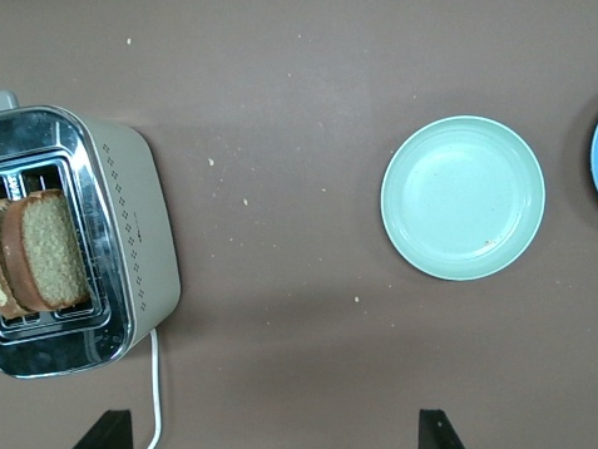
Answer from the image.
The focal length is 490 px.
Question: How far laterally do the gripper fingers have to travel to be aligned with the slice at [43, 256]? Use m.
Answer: 0.22 m left

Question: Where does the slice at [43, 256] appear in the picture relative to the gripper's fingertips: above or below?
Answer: Above

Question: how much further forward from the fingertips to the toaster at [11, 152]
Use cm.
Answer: About 28 cm

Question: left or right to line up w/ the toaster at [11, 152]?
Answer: Left

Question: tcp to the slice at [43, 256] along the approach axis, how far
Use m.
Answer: About 0.26 m

